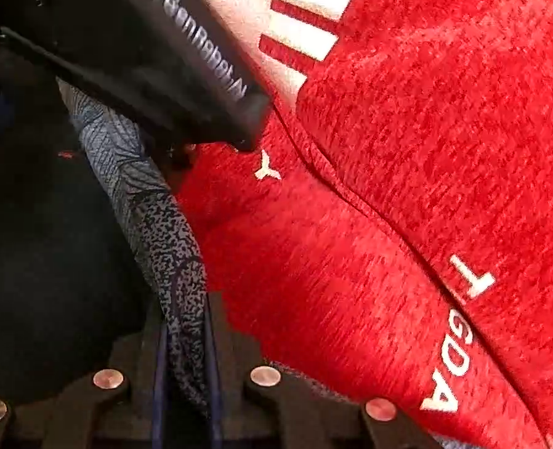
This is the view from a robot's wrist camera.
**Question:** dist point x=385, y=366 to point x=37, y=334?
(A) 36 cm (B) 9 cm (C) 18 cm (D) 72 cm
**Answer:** (C) 18 cm

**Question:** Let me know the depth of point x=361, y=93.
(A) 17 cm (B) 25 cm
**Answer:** (B) 25 cm

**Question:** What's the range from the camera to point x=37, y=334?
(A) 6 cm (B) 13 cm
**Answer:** (B) 13 cm

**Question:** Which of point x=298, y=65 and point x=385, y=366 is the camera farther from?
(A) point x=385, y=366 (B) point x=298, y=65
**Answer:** (B) point x=298, y=65

